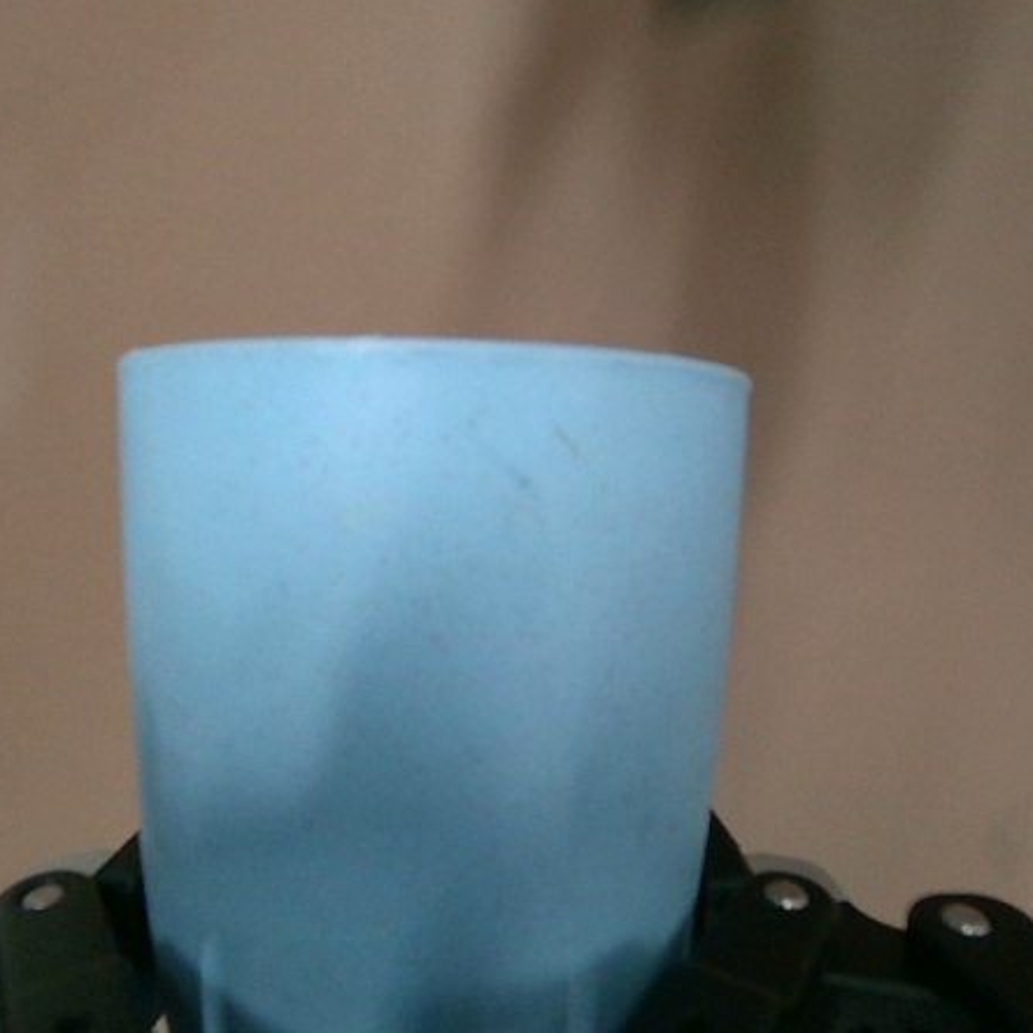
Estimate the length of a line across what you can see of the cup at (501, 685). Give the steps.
Actual size ≈ 7.0 cm
Edges: (131, 685), (722, 685)
Size in pixels = 722 − 131 = 591 px
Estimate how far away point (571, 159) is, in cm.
43.3
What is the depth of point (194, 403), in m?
0.088
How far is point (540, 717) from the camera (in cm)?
9.0
